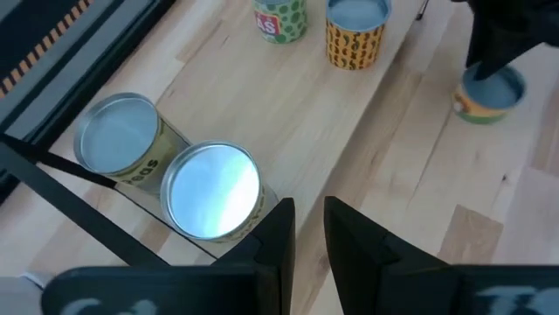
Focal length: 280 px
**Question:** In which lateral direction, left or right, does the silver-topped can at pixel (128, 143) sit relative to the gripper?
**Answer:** left

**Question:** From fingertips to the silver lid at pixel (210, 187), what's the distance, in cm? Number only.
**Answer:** 9.8

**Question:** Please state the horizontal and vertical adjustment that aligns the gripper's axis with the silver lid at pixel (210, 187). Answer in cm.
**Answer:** left by 5.8, then down by 2.6

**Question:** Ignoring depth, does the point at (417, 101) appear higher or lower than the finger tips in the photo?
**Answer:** higher

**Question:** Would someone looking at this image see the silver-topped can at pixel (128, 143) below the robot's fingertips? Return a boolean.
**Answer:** false

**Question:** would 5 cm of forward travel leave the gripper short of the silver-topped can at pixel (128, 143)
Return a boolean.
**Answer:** true

